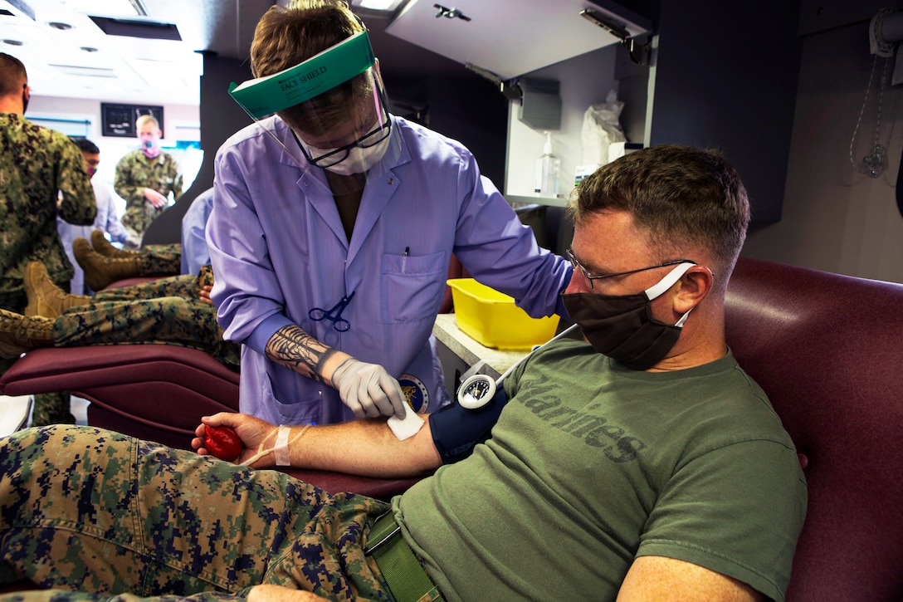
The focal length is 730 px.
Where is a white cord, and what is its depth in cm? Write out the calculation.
Pixel: (876, 149)
Edge pixels: (868, 175), (876, 55)
Span in pixels = √((876 − 868)² + (175 − 55)²) = 120 px
Physical span ≈ 24.5 cm
Distance = focal length × physical span ÷ span in pixels = 730 × 24.5 ÷ 120 = 149.0 cm
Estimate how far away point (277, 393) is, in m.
1.383
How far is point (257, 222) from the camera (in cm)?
131.0
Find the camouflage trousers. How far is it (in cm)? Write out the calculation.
Pixel: (149, 318)
Edge pixels: (57, 318), (216, 318)
Span in pixels = 216 − 57 = 159 px
Physical span ≈ 43.9 cm
Distance = focal length × physical span ÷ span in pixels = 730 × 43.9 ÷ 159 = 201.6 cm
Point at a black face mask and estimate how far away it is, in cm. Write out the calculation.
Pixel: (627, 323)
Edge pixels: (571, 318), (680, 327)
Span in pixels = √((680 − 571)² + (327 − 318)²) = 109 px
Physical span ≈ 15.6 cm
Distance = focal length × physical span ÷ span in pixels = 730 × 15.6 ÷ 109 = 104.5 cm
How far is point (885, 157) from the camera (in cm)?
146.0
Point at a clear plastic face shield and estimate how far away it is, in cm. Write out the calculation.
Pixel: (329, 115)
Edge pixels: (269, 75), (396, 160)
Span in pixels = √((396 − 269)² + (160 − 75)²) = 153 px
Physical span ≈ 23.8 cm
Distance = focal length × physical span ÷ span in pixels = 730 × 23.8 ÷ 153 = 113.6 cm
